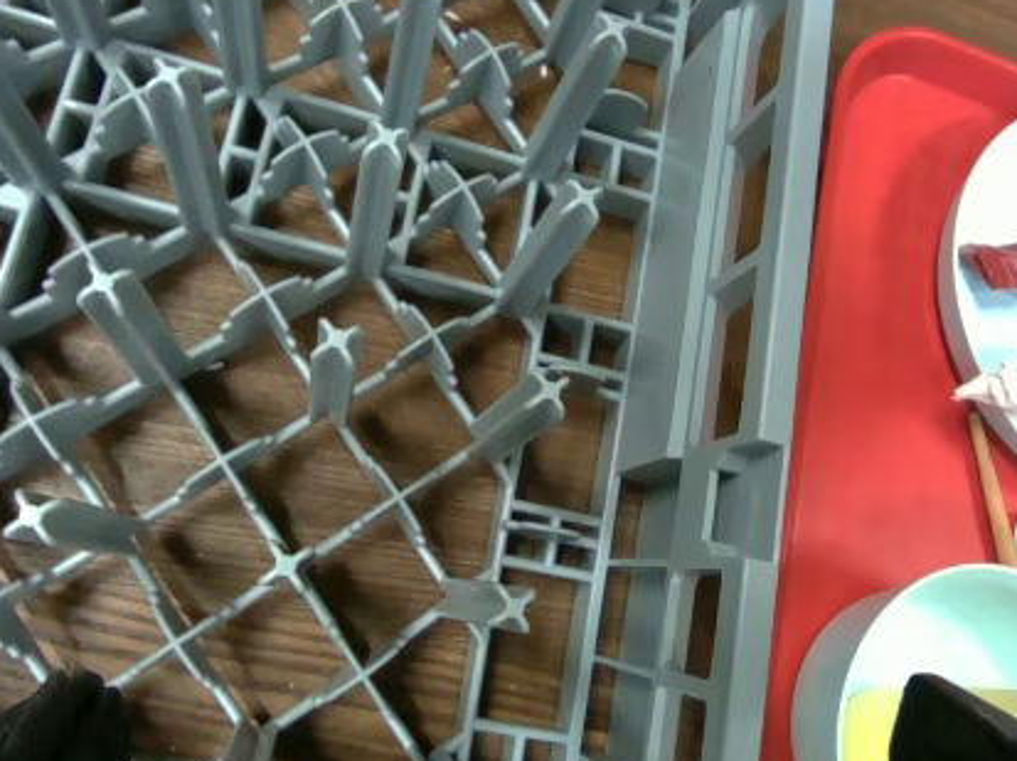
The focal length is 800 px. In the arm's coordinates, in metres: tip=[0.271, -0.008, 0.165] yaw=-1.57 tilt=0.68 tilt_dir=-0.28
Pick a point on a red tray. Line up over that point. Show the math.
Red tray: at (885, 525)
Going straight down, the gripper lands at: (391, 637)
Offset right in the picture ≈ 0.193 m
Offset up in the picture ≈ 0.042 m
Picture right, in the arm's axes = (cos(yaw), sin(yaw)) = (cos(-1.57), sin(-1.57)) = (0.001, -1.000)
Picture up, in the arm's axes = (-sin(yaw), cos(yaw)) = (1.000, 0.001)
Move = offset right × picture right + offset up × picture up = 0.193 × (0.001, -1.000) + 0.042 × (1.000, 0.001) = (0.042, -0.193) m
New position = tip + move = (0.271, -0.008) + (0.042, -0.193) = (0.313, -0.201) m
Length of the move = √(0.042² + (-0.193)²) = 0.198 m
Lined up before moving (within 0.02 m)? 0.198 ≥ 0.02, so no
